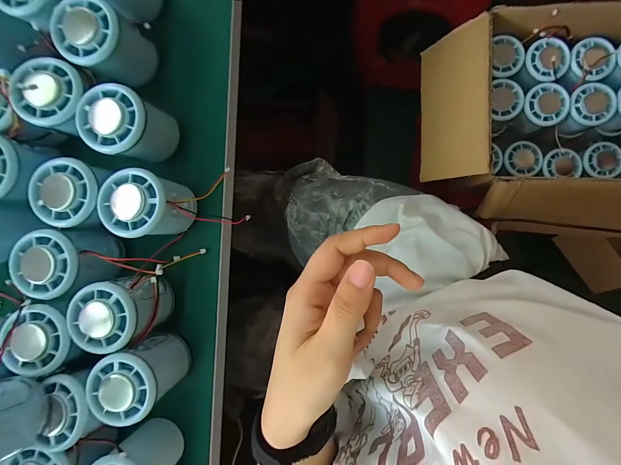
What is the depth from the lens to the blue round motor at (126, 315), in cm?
25.7
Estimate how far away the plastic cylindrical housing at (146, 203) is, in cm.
25.9
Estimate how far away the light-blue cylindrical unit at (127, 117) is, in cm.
26.3
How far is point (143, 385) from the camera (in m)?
0.230
